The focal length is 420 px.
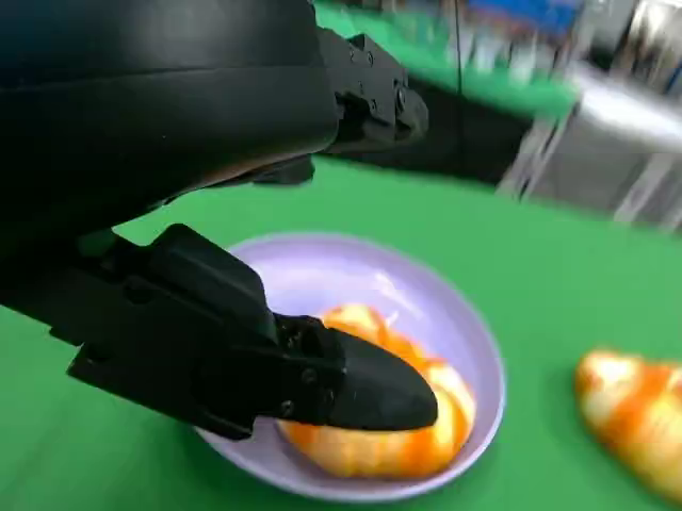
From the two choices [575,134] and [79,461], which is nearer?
[79,461]

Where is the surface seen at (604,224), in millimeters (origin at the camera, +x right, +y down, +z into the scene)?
(341, -44, 550)

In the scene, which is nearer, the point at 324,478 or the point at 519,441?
the point at 324,478

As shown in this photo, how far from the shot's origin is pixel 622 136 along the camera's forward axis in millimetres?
1012

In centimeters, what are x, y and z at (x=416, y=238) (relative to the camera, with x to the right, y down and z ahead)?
(6.8, -1.8, 41.2)

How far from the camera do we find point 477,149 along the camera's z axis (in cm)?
93.8

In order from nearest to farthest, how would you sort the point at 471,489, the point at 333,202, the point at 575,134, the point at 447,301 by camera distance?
the point at 471,489
the point at 447,301
the point at 333,202
the point at 575,134

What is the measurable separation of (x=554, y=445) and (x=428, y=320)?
0.108 meters

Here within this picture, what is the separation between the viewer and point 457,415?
0.204 metres

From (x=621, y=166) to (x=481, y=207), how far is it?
2.632 ft

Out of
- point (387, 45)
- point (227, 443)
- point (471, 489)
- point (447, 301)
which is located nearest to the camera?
point (227, 443)

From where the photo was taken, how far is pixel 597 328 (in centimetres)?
35.8

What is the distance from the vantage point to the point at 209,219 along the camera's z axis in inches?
14.13

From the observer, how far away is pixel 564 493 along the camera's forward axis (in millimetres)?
226

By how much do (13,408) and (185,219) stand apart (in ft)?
0.611

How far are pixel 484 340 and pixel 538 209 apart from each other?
1.097 ft

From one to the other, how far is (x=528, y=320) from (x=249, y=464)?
25.9 centimetres

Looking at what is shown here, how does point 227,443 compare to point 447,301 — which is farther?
point 447,301

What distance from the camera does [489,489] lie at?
0.219 meters

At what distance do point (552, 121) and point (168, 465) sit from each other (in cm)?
96.2

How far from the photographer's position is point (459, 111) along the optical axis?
896 millimetres

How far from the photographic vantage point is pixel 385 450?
0.184 meters

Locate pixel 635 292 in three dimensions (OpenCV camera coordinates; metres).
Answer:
(0.295, 0.036, 0.424)
